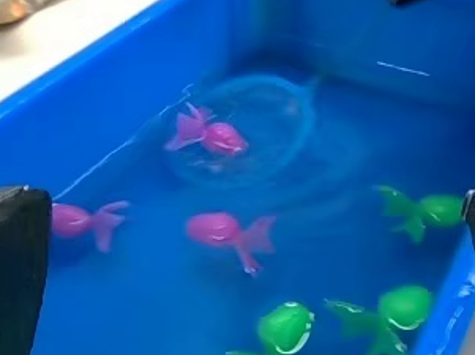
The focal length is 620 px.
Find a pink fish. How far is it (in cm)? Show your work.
Pixel: (216, 229)
Edges: (199, 241), (272, 246)
Size in the image = √((272 - 199)² + (246 - 241)²) = 73 px
Physical size ≈ 3.2 cm
Depth = focal length · physical size / size in the image = 620 · 3.2 / 73 = 27.2 cm
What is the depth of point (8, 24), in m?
0.498
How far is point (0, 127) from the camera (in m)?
0.251
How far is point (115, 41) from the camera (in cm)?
28.9
